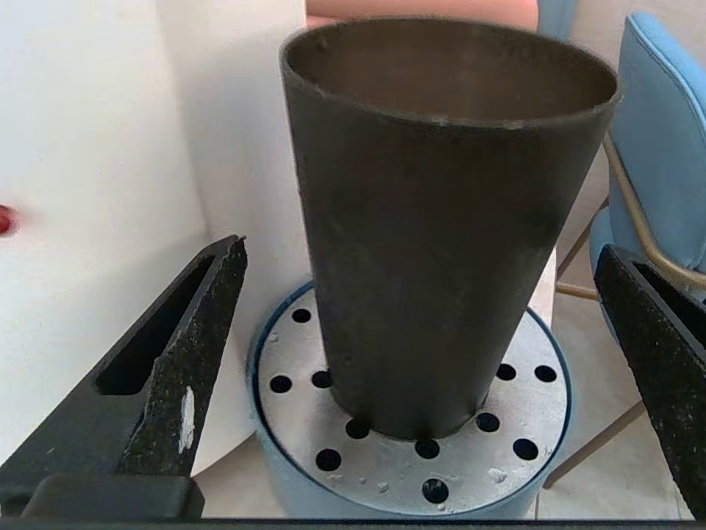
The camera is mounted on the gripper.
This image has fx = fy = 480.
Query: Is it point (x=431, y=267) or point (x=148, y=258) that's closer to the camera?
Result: Point (x=431, y=267)
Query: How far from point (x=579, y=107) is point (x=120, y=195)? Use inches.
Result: 4.4 inches
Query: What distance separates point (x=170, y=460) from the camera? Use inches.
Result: 3.2 inches
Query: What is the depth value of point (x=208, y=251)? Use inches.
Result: 5.0 inches
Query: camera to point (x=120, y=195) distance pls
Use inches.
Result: 4.6 inches
